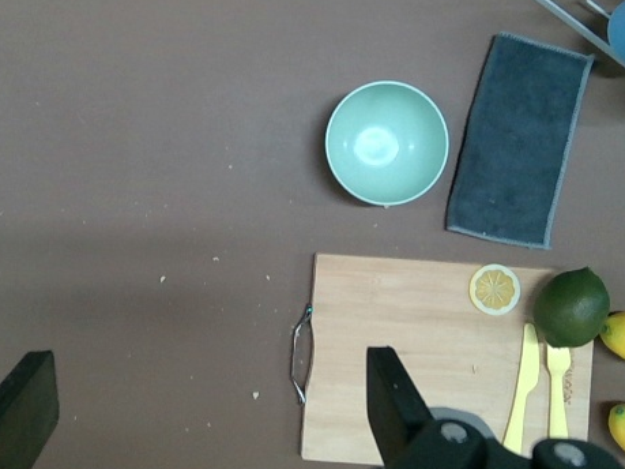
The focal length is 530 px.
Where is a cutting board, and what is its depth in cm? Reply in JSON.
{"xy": [410, 306], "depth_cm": 60.4}
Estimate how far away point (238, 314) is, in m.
0.612
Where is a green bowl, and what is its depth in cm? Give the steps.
Location: (386, 145)
Endpoints: (387, 81), (387, 205)
Size in pixels = 205 - 81 = 124 px
Actual size ≈ 13.6 cm
Depth = focal length * actual size / size in pixels = 530 * 13.6 / 124 = 58.1 cm
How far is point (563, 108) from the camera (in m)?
0.612
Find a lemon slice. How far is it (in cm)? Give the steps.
Location: (494, 285)
Endpoints: (476, 271), (513, 307)
Size in pixels = sqrt((513 - 476)^2 + (307 - 271)^2) = 52 px
Actual size ≈ 6.0 cm
Depth = focal length * actual size / size in pixels = 530 * 6.0 / 52 = 61.2 cm
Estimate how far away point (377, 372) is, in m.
0.135
